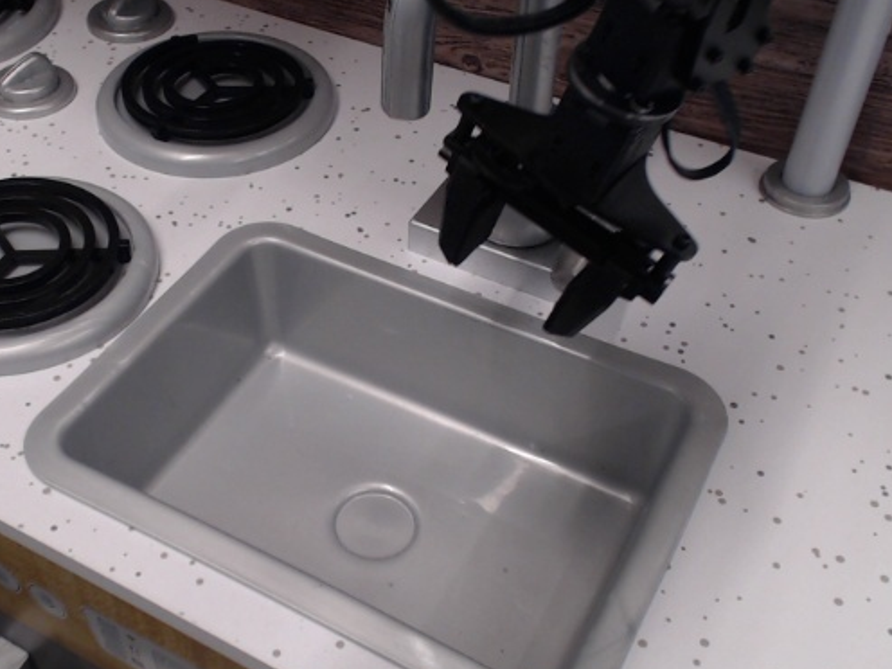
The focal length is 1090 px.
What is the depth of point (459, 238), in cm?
43.4
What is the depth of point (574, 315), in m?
0.418
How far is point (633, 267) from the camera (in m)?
0.395
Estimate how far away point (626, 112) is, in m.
0.350
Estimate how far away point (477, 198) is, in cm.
41.5
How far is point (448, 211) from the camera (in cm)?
42.9
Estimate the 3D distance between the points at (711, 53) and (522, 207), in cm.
10.1
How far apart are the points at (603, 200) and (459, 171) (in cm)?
5.6
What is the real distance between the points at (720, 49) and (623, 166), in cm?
5.9
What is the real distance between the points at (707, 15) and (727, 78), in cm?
4.3
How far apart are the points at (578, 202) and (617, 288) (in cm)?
3.6
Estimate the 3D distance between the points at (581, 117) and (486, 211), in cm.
7.3
